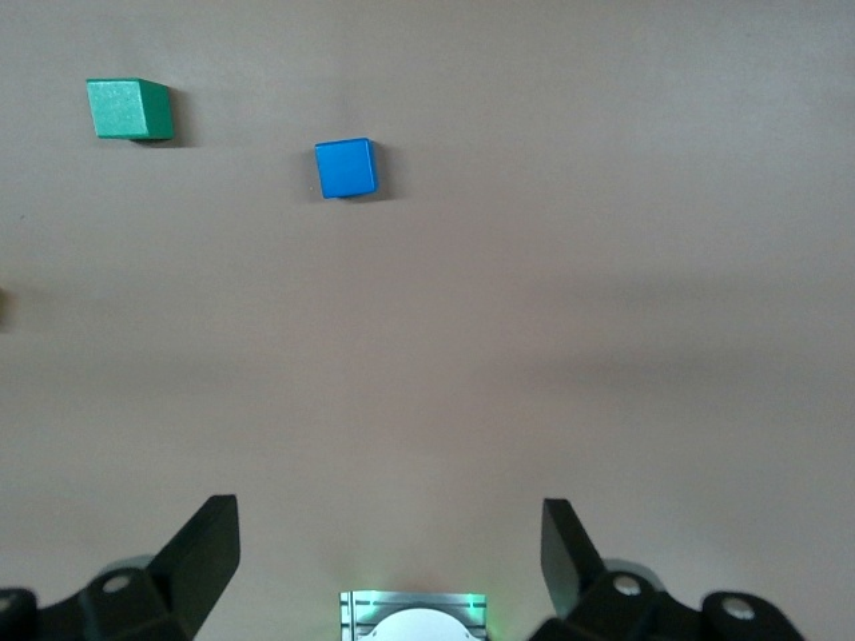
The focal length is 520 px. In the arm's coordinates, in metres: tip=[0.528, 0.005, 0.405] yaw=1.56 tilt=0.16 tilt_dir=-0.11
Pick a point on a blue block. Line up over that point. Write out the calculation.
Blue block: pixel (345, 160)
Going straight down, the gripper lands at: (422, 275)
Error right in the image ≈ -0.069 m
Error up in the image ≈ 0.117 m
Image right, in the arm's axes = (cos(yaw), sin(yaw)) = (cos(1.56), sin(1.56)) = (0.011, 1.000)
Image up, in the arm's axes = (-sin(yaw), cos(yaw)) = (-1.000, 0.011)
Move = error right × image right + error up × image up = -0.069 × (0.011, 1.000) + 0.117 × (-1.000, 0.011) = (-0.118, -0.068) m
Goal = tip + move = (0.528, 0.005) + (-0.118, -0.068) = (0.410, -0.063) m
Length of the move = √((-0.118)² + (-0.068)²) = 0.136 m
Lined up before the move (within 0.02 m)? 0.136 ≥ 0.02, so no
